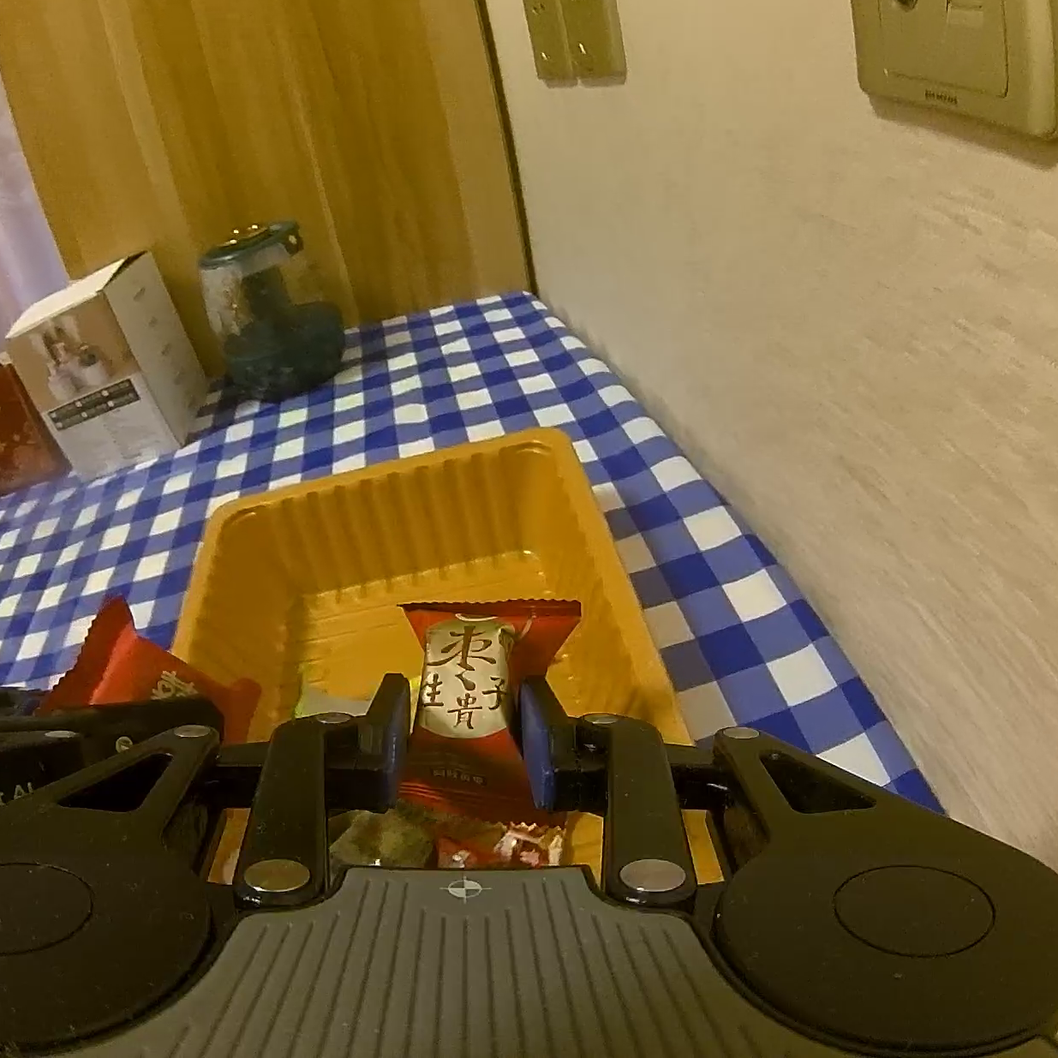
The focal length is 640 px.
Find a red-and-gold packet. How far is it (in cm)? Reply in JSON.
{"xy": [463, 766], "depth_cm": 12.9}
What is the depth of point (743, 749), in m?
0.08
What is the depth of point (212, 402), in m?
0.65
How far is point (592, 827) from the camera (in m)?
0.24
